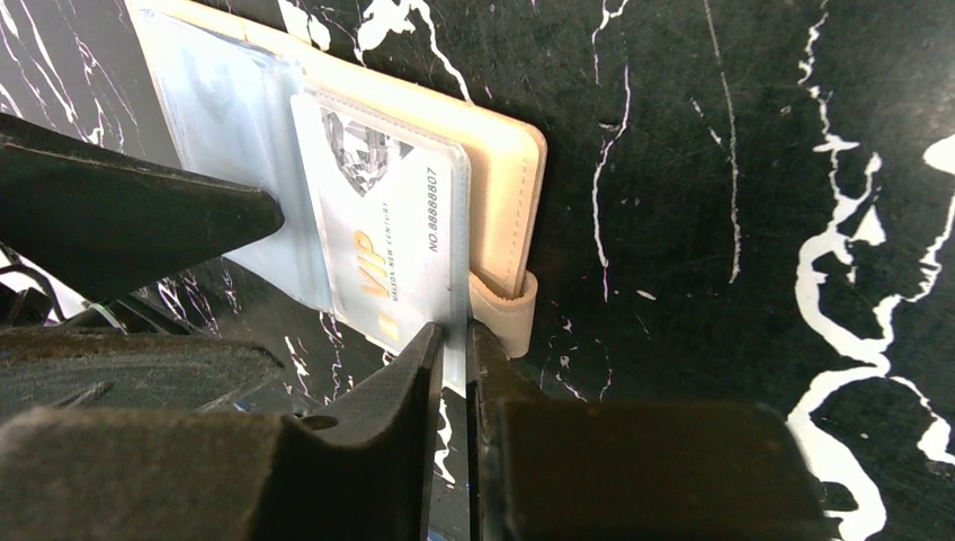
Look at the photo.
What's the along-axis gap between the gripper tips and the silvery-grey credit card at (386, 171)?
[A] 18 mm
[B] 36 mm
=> A
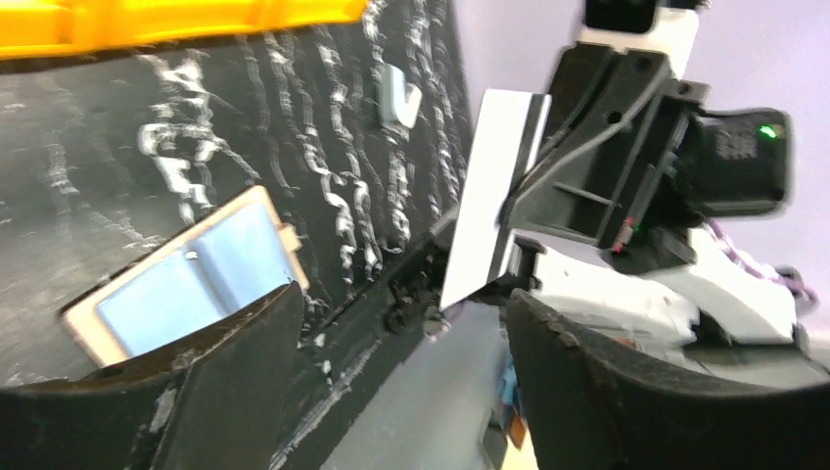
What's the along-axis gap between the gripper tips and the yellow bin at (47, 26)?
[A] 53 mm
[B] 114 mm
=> B
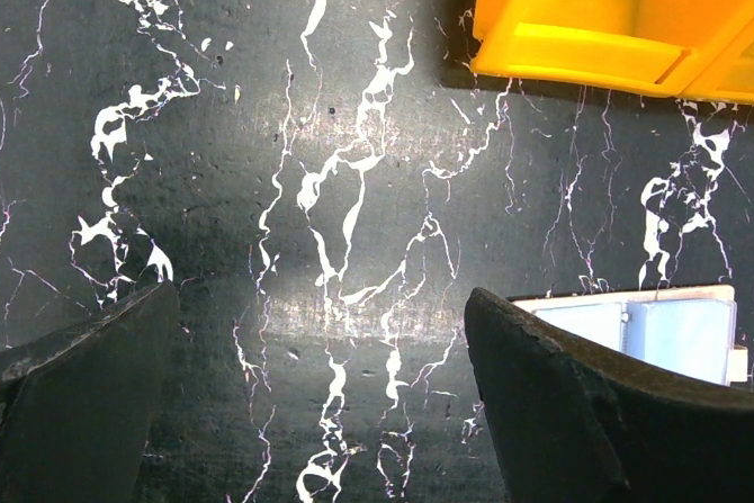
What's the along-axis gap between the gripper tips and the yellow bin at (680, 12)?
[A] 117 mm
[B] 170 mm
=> B
